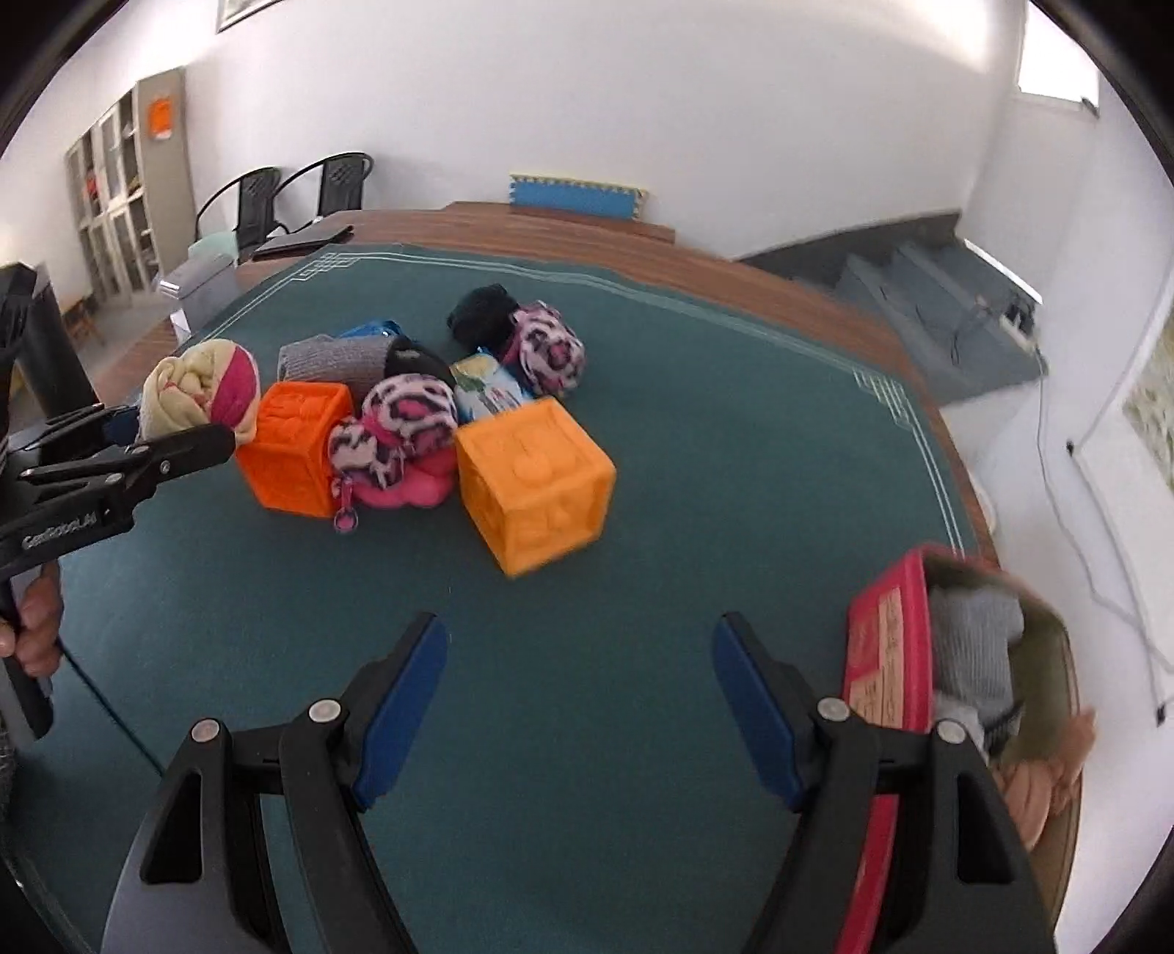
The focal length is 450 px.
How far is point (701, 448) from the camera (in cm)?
28.7
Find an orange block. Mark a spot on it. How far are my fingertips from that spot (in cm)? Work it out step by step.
Where the fingertips would meet: pixel (581, 625), depth ≈ 12.9 cm
Orange block: pixel (536, 481), depth ≈ 18.5 cm
Ahead = object depth - fingertip depth = 18.5 - 12.9 = 5.6 cm
Right of the fingertips ≈ -1.8 cm
Down from the fingertips ≈ -4.4 cm
Distance = √(ahead² + right² + down²) = √(5.6² + (-1.8)² + (-4.4)²) = 7.3 cm
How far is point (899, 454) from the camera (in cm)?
32.0
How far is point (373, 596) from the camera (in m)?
0.196
